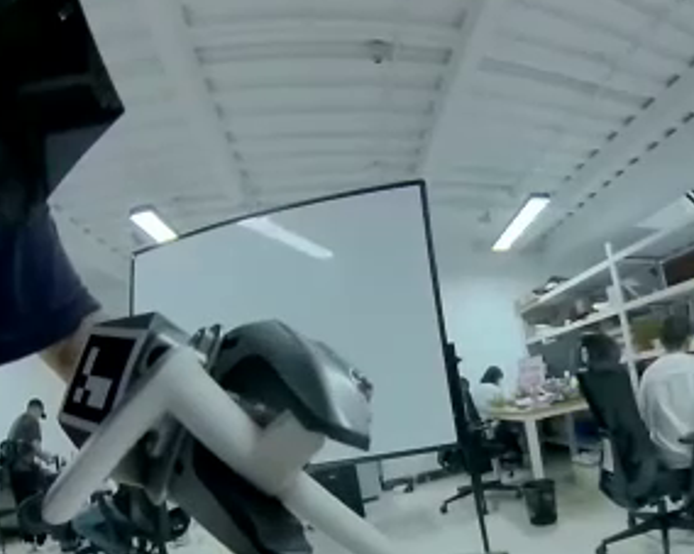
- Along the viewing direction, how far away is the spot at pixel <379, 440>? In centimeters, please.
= 108.0
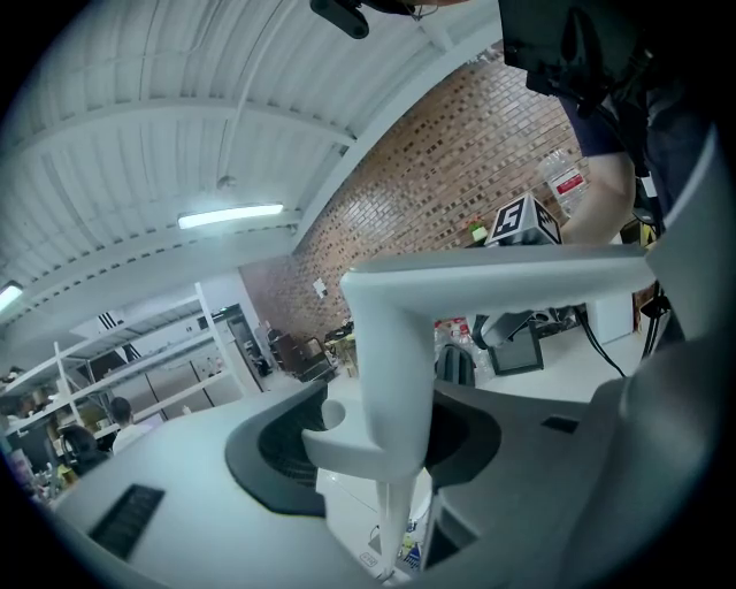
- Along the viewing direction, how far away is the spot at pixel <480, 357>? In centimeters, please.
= 119.3
